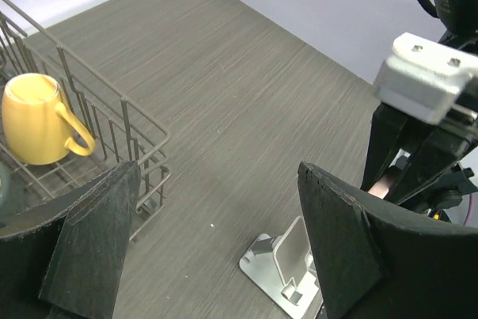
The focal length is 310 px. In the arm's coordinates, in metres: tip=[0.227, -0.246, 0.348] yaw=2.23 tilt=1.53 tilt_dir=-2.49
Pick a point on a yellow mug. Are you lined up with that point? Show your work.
Yellow mug: at (39, 120)
Spot straight below the gripper: (175, 294)
Offset right in the picture ≈ -0.183 m
Offset up in the picture ≈ 0.158 m
Picture right, in the arm's axes = (cos(yaw), sin(yaw)) = (cos(2.23), sin(2.23)) = (-0.612, 0.790)
Picture up, in the arm's axes = (-sin(yaw), cos(yaw)) = (-0.790, -0.612)
Move = offset right * picture right + offset up * picture up = -0.183 * (-0.612, 0.790) + 0.158 * (-0.790, -0.612) = (-0.013, -0.241) m
New position = tip + move = (0.227, -0.246) + (-0.013, -0.241) = (0.214, -0.487) m
Length of the move = sqrt((-0.013)^2 + (-0.241)^2) = 0.241 m
Lined up (within 0.02 m)? 0.241 >= 0.02, so no
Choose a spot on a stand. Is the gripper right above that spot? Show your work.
Stand: at (278, 263)
Spot straight below the gripper: (175, 294)
Offset right in the picture ≈ 0.106 m
Offset up in the picture ≈ 0.016 m
Picture right, in the arm's axes = (cos(yaw), sin(yaw)) = (cos(2.23), sin(2.23)) = (-0.612, 0.790)
Picture up, in the arm's axes = (-sin(yaw), cos(yaw)) = (-0.790, -0.612)
Move = offset right * picture right + offset up * picture up = 0.106 * (-0.612, 0.790) + 0.016 * (-0.790, -0.612) = (-0.078, 0.074) m
New position = tip + move = (0.227, -0.246) + (-0.078, 0.074) = (0.149, -0.172) m
Length of the move = sqrt((-0.078)^2 + 0.074^2) = 0.108 m
Lined up (within 0.02 m)? 0.108 >= 0.02, so no
